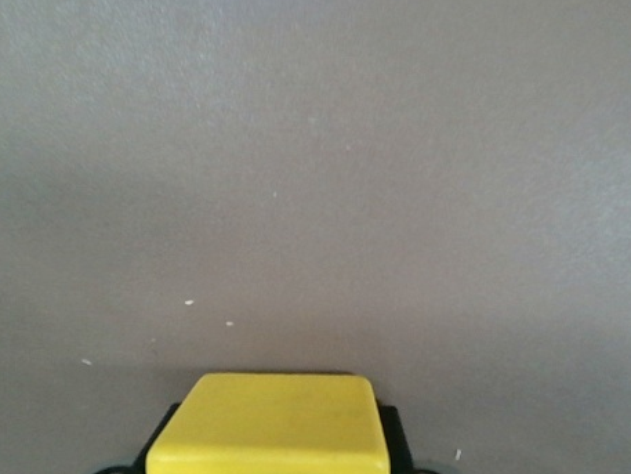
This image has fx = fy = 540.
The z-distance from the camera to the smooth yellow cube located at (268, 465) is 10.7 centimetres.
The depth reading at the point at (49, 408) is 15.7 centimetres.
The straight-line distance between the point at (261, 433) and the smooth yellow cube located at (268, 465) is 0.9 centimetres.
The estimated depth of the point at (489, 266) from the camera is 15.2 centimetres.
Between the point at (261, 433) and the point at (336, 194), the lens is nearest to the point at (261, 433).
